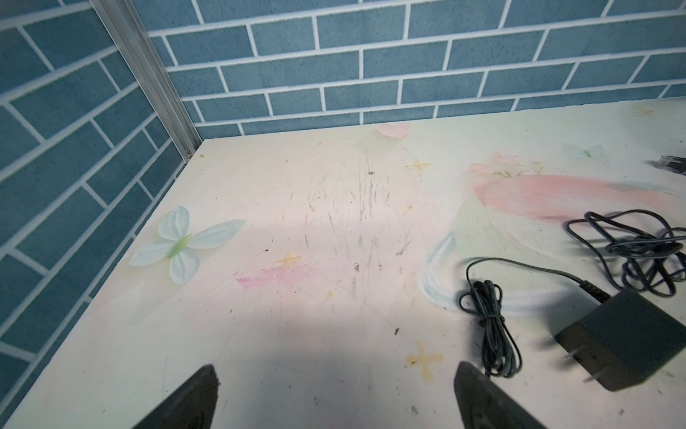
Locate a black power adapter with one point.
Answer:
(627, 338)

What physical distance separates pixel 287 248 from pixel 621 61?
1.763 feet

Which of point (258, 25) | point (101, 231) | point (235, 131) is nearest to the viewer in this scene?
point (101, 231)

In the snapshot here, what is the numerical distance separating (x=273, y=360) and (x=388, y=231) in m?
0.149

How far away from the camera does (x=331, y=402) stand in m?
0.157

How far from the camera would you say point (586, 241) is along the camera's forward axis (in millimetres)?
211

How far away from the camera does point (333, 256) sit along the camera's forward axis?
230 millimetres

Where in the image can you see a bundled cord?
[490, 326]

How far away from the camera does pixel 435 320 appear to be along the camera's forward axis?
0.599ft

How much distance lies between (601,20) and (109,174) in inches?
26.38

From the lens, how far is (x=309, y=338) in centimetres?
18.4

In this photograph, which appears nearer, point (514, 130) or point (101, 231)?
point (101, 231)

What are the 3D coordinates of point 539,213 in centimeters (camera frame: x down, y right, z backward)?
(-2.0, 20.4, -23.8)

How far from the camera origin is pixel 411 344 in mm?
174

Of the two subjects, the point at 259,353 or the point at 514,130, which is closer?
the point at 259,353

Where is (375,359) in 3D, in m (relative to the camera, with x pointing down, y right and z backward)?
(0.082, 0.030, -0.170)

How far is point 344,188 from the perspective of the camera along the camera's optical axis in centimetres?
29.3

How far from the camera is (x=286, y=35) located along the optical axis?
13.47 inches
